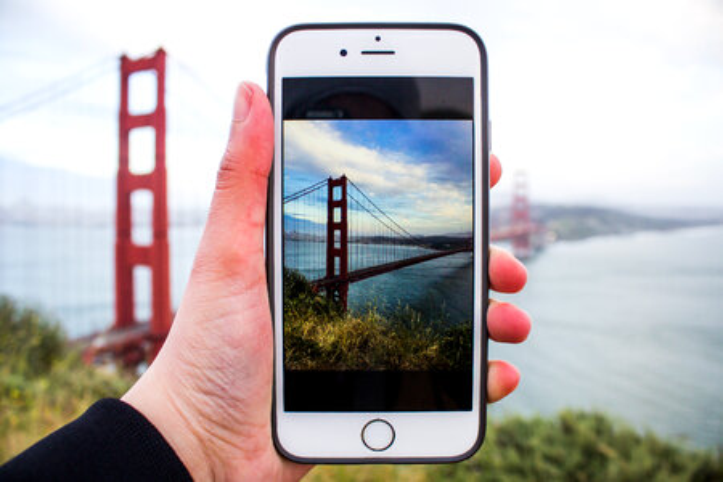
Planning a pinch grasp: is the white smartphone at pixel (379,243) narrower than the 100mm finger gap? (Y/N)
Y

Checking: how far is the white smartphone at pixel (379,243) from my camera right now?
17.1cm

